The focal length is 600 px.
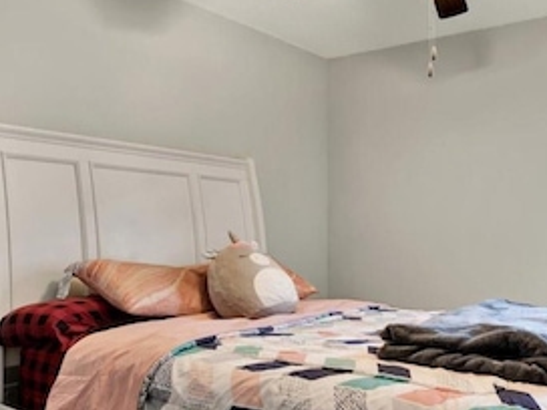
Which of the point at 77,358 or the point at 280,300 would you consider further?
the point at 280,300

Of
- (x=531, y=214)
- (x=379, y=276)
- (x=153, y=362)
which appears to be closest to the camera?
(x=153, y=362)

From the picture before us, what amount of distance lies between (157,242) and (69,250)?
0.49 meters

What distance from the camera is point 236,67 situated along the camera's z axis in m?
3.91

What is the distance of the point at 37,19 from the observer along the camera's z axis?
292 centimetres

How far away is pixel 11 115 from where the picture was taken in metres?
2.81

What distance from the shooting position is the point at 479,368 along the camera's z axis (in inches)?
60.5

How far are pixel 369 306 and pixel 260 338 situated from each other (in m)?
1.06

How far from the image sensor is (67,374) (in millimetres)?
2096

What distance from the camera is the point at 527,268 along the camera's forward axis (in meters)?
3.60

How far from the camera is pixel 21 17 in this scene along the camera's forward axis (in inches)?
113

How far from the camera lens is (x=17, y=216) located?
8.57 ft

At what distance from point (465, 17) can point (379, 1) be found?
0.61m

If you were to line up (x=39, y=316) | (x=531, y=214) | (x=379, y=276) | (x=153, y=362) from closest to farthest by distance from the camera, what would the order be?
1. (x=153, y=362)
2. (x=39, y=316)
3. (x=531, y=214)
4. (x=379, y=276)

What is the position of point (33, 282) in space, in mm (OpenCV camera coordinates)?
(-1017, 339, 2625)

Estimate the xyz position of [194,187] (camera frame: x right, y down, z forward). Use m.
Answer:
(-0.43, -0.09, 3.39)

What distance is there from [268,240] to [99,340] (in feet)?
6.67

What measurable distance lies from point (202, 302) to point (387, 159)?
2093mm

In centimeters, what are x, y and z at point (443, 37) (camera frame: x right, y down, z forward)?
(115, -111, 400)

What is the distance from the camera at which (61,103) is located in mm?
2990

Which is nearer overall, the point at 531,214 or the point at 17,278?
the point at 17,278

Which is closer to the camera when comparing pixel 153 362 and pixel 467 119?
pixel 153 362

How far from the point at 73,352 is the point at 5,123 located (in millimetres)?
1136
